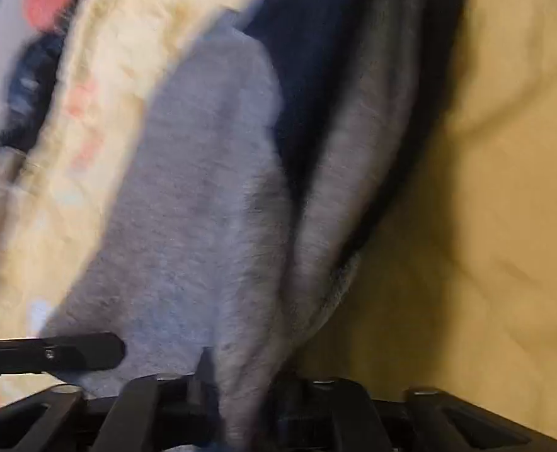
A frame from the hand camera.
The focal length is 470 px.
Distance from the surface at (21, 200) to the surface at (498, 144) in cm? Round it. 85 cm
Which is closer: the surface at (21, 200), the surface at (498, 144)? the surface at (498, 144)
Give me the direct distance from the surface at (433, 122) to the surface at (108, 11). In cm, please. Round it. 77 cm
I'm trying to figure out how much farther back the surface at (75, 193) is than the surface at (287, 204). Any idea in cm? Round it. 40 cm
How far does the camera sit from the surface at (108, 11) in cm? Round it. 75 cm
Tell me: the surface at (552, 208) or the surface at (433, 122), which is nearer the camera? the surface at (552, 208)
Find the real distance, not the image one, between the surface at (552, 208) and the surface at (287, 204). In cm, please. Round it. 9 cm
